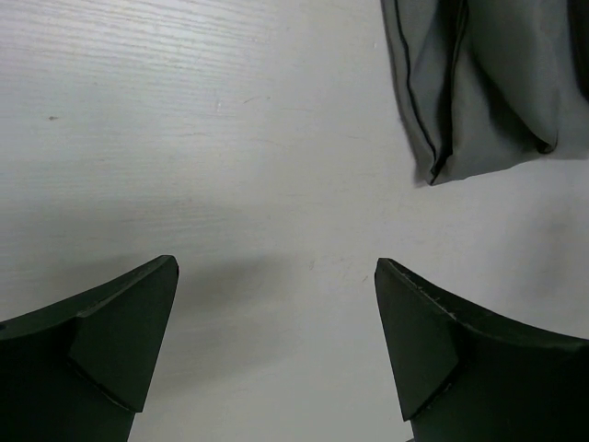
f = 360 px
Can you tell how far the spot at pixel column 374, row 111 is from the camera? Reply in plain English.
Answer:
Maybe 24.6 cm.
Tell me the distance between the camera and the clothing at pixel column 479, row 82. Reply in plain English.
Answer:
Estimated at 26.2 cm.
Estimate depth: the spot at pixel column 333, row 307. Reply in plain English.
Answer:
Roughly 27.1 cm from the viewpoint.
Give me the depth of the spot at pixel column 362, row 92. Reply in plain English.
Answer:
Maybe 23.8 cm.
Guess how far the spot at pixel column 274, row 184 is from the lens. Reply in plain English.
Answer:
Its depth is about 22.6 cm.
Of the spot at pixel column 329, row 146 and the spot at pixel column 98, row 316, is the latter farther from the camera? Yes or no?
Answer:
No.
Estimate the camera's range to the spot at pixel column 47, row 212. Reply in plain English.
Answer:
The spot at pixel column 47, row 212 sits about 17.5 cm away.
